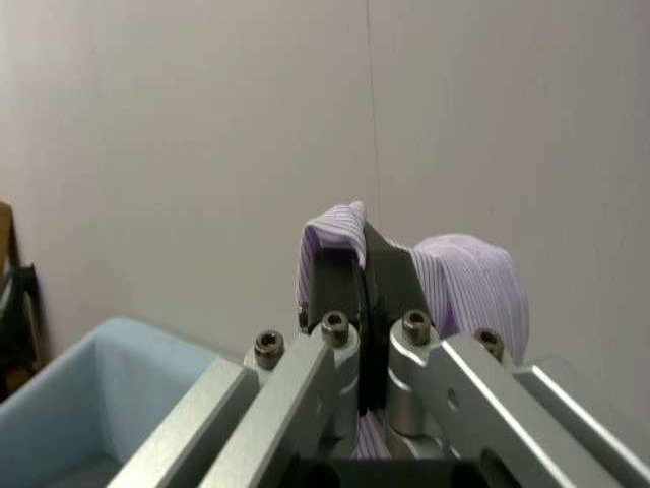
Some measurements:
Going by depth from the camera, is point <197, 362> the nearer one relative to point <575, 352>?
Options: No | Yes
No
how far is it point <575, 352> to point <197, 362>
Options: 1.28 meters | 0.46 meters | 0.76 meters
0.76 meters
